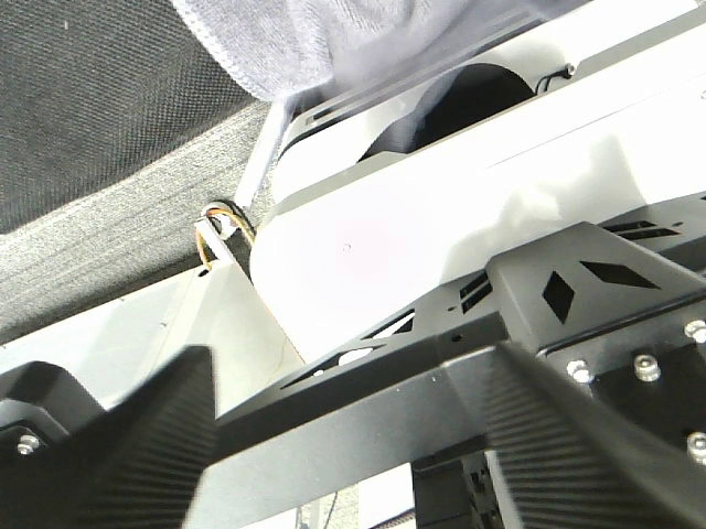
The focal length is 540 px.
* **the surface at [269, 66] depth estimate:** 203 millimeters
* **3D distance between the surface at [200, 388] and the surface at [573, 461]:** 67 millimeters
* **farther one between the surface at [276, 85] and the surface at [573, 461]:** the surface at [276, 85]
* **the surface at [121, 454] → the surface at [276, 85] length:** 159 millimeters
